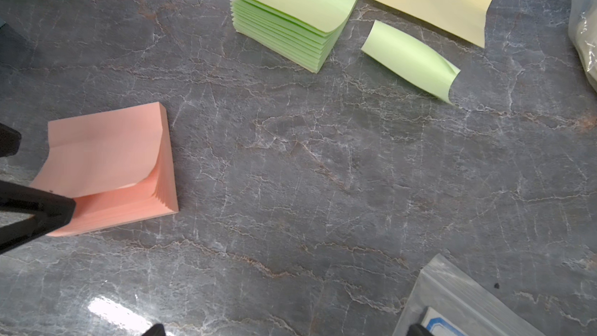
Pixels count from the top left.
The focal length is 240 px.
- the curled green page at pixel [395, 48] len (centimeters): 8
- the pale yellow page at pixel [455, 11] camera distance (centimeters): 21
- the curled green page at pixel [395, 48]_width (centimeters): 3
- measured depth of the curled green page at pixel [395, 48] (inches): 8
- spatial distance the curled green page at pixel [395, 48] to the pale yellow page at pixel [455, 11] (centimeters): 7
